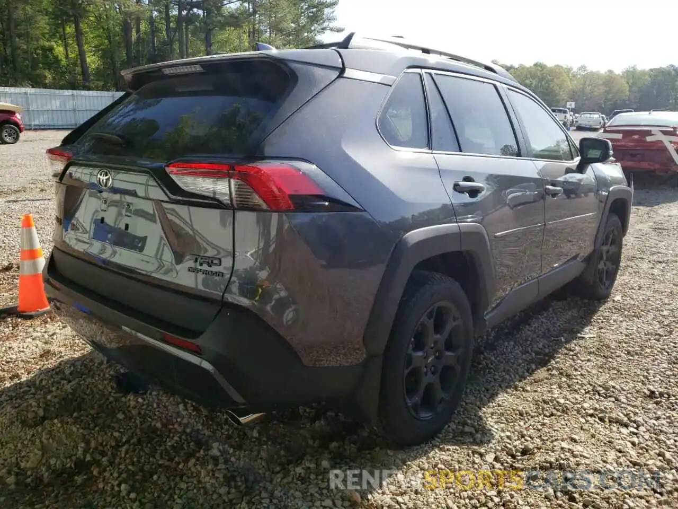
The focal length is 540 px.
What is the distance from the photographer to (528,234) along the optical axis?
3252 mm

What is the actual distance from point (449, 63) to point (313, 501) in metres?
2.34

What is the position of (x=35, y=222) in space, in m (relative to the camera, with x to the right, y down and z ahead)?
(-3.95, -0.41, 7.01)

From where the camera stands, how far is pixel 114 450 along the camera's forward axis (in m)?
2.55

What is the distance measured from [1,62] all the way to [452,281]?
50115 millimetres

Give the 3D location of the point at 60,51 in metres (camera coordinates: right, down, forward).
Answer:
(-25.26, -18.35, 48.84)

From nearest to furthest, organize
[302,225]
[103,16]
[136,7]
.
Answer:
[302,225] → [136,7] → [103,16]

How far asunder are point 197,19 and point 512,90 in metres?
41.2

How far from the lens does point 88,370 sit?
321 centimetres

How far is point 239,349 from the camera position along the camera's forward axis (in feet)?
6.28

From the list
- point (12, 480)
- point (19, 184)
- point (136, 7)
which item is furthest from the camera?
point (136, 7)

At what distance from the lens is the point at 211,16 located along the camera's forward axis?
3847 cm

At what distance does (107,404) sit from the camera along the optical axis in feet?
9.55

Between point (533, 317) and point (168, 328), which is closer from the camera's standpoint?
point (168, 328)

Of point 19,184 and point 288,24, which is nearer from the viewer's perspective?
point 19,184

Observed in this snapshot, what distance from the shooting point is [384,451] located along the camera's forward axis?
2.59 metres

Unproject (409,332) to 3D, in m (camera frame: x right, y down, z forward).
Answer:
(0.31, 0.34, 2.37)

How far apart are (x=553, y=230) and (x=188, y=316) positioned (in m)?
2.55

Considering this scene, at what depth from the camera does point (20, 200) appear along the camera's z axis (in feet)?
28.5

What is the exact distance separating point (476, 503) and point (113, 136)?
2.24 m

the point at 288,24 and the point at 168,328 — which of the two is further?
the point at 288,24

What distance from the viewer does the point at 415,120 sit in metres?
2.63

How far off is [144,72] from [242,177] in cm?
117
